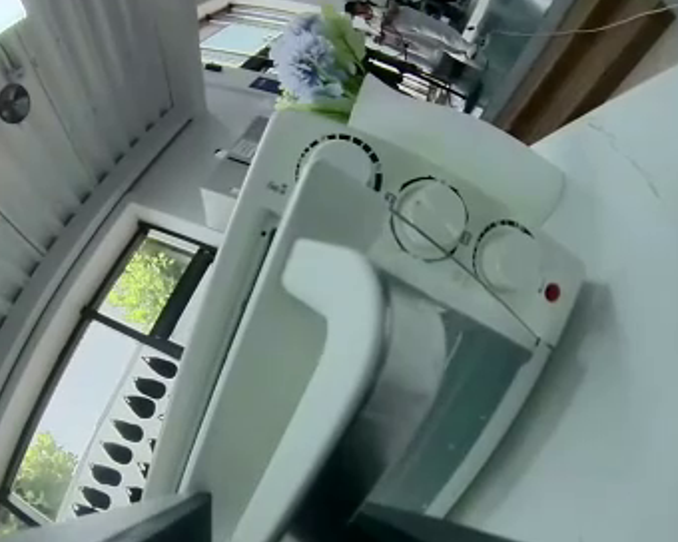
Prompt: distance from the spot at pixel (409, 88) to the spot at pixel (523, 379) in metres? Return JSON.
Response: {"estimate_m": 3.69}

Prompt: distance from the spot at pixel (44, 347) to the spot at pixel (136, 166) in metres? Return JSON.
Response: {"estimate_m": 1.70}

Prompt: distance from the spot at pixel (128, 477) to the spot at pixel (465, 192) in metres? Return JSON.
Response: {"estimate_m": 2.43}

